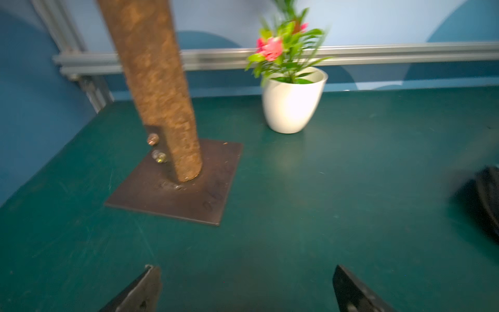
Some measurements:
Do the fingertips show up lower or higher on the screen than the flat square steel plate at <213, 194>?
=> The fingertips are lower in the image.
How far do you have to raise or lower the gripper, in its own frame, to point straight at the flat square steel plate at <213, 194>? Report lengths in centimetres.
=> The TCP, moving up or down in the gripper's frame to center on the flat square steel plate at <213, 194>, needs to go 3.9cm down.
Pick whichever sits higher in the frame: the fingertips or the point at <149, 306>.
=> The fingertips are higher in the frame.
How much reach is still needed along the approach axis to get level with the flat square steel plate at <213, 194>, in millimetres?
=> 106mm.
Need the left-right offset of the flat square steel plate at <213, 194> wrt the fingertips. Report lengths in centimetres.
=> 4.0cm left to line up with the flat square steel plate at <213, 194>.
